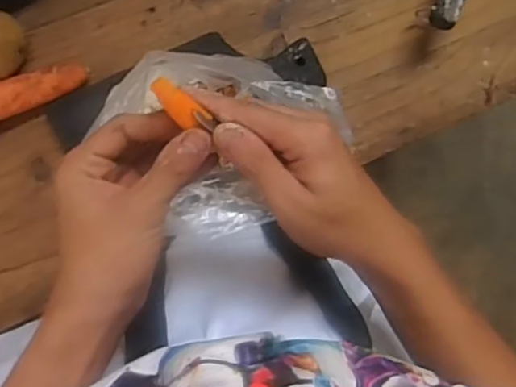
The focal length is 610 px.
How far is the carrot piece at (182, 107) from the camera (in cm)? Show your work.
Endpoints: (154, 81), (210, 131)
Real size ≈ 4.2 cm
Size in the image = sqrt((210 - 154)^2 + (131 - 81)^2) = 75 px
Depth = focal length * real size / size in the image = 610 * 4.2 / 75 = 34.2 cm
